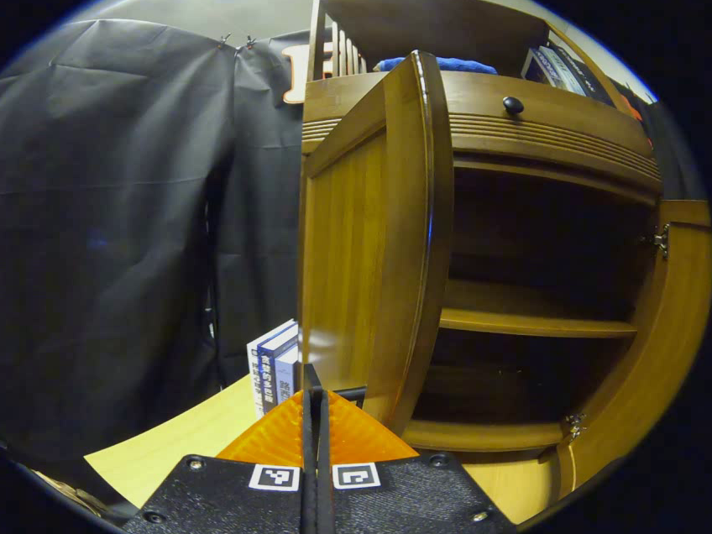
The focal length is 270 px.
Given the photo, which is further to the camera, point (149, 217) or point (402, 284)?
point (149, 217)

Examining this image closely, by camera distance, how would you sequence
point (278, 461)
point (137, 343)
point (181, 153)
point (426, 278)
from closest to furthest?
point (278, 461)
point (426, 278)
point (137, 343)
point (181, 153)

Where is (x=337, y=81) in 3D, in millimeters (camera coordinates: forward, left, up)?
(286, 12, 288)

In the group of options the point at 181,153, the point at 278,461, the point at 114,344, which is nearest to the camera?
the point at 278,461

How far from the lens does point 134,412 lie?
1.380ft

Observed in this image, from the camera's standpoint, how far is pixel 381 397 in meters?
0.131

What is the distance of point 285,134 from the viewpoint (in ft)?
2.267

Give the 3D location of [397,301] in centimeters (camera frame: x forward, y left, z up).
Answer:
(12.3, -2.0, -1.8)

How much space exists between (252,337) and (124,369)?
409 millimetres

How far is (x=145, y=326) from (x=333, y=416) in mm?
606

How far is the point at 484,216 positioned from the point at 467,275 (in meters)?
0.156

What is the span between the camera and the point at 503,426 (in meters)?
0.370

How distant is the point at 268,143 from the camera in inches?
27.25

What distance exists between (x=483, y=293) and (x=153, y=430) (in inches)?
28.95

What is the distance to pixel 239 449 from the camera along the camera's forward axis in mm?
69

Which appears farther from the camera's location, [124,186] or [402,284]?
[124,186]

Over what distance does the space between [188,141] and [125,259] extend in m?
0.370

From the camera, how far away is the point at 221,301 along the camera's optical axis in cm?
69.1

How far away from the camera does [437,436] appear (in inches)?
14.19

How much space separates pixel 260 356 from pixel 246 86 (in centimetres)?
90.0

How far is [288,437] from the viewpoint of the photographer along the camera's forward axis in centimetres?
8.2

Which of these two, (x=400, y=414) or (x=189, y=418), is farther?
(x=189, y=418)

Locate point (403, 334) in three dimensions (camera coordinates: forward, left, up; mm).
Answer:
(120, -23, -35)
